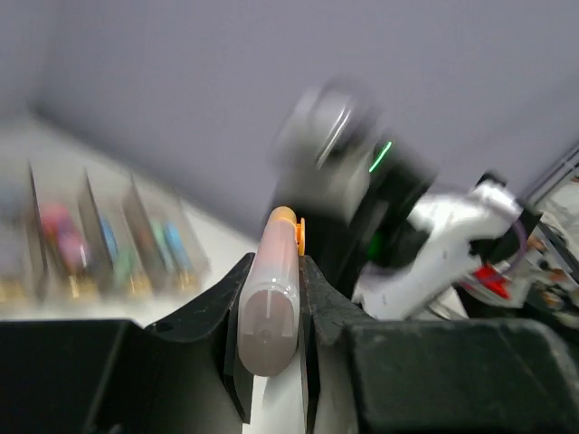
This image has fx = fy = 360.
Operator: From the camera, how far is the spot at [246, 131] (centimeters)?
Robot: 76.8 centimeters from the camera.
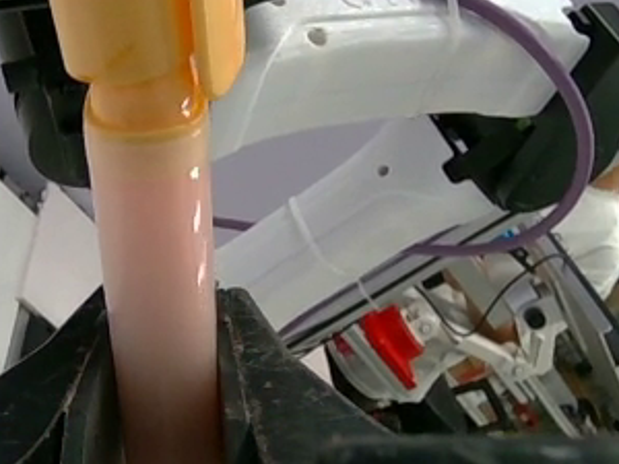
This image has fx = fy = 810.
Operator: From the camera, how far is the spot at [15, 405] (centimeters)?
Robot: 8.5 centimeters from the camera.
